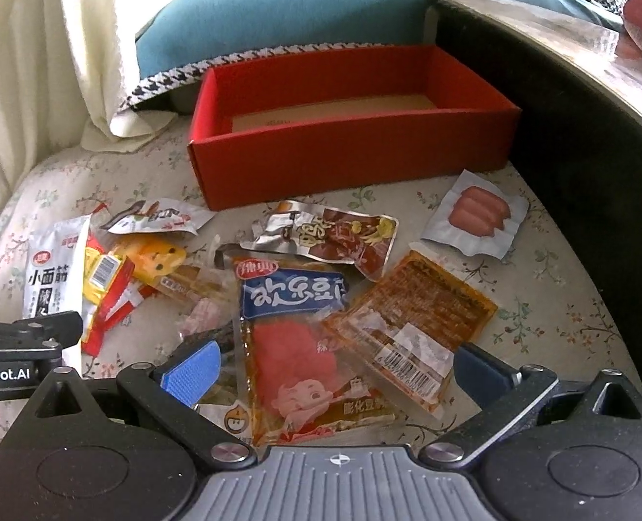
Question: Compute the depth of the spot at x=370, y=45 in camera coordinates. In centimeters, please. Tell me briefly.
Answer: In this image, the depth of the spot at x=370, y=45 is roughly 42.8 centimeters.

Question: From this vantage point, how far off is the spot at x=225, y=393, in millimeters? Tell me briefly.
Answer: From the viewpoint of this photo, the spot at x=225, y=393 is 195 millimeters away.

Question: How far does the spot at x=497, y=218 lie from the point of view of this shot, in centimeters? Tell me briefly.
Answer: The z-distance from the camera to the spot at x=497, y=218 is 28.6 centimeters.

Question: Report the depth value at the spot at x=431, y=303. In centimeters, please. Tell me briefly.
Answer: The distance from the camera to the spot at x=431, y=303 is 23.3 centimeters.

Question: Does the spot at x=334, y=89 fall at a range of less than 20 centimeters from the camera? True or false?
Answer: False

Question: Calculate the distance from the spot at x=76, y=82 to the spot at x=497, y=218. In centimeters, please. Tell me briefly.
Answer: Between the spot at x=76, y=82 and the spot at x=497, y=218, the distance is 54.4 centimeters.

